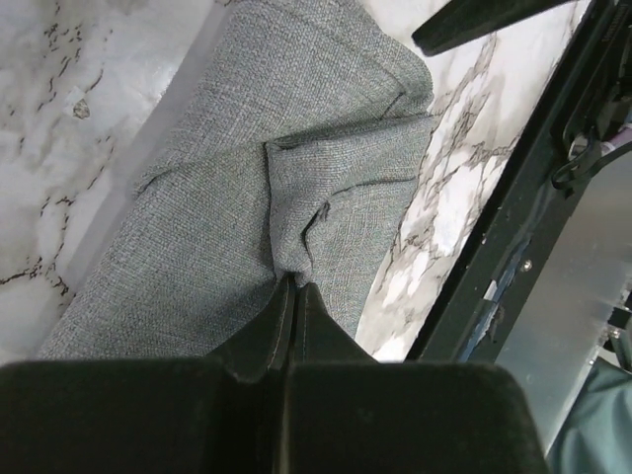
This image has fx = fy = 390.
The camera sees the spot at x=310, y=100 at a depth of 112 mm.
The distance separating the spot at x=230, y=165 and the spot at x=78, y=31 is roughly 48 mm.
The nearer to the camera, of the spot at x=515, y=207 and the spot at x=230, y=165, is the spot at x=230, y=165.
